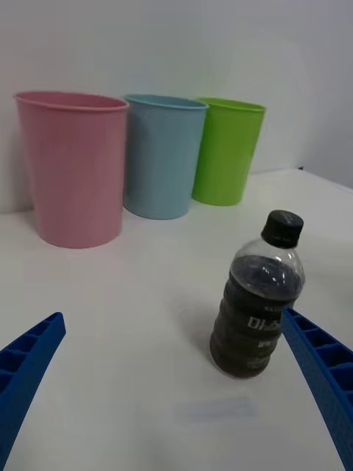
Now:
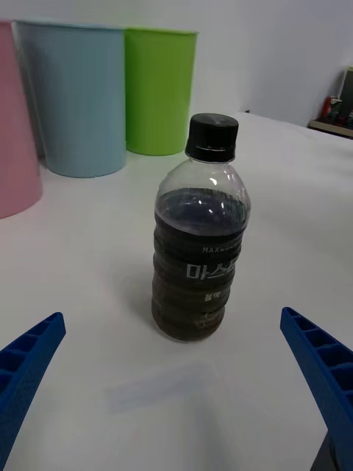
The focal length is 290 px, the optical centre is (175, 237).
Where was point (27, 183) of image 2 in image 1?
[114, 222]
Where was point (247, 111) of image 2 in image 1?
[300, 168]
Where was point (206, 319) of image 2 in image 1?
[255, 361]
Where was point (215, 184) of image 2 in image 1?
[280, 262]
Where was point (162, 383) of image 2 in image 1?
[215, 407]
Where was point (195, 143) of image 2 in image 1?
[270, 232]
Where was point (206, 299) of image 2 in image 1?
[259, 345]
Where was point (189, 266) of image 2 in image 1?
[251, 318]
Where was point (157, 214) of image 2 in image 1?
[231, 275]
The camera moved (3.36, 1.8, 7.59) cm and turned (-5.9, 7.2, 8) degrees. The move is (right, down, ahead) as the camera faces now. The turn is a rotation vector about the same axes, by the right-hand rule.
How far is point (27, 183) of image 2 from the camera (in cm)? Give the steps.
Same point in image 1: (114, 222)
Lens distortion: small
With the camera's turn undone = (114, 222) rotated by (5.9, -7.2, -8) degrees = (70, 202)
Disparity in x = 70 - 27 = 43 px
Pixels from centre = 70 - 175 = -105 px
Depth = (focal length * move right - pixels from centre * move ahead) / disparity = (290 * 3.36 - (-105) * 7.59) / 43 = (974.4 - (-796.95)) / 43 = 1771.35 / 43 = 41.2 cm
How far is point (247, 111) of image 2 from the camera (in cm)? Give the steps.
Same point in image 1: (300, 168)
Lens distortion: small
With the camera's turn undone = (300, 168) rotated by (5.9, -7.2, -8) degrees = (250, 125)
Disparity in y = 125 - 111 = 14 px
Pixels from centre = 125 - 237 = -112 px
Depth = (focal length * move down - pixels from centre * move ahead) / disparity = (290 * 1.8 - (-112) * 7.59) / 14 = (522 - (-850.08)) / 14 = 1372.08 / 14 = 98.0 cm
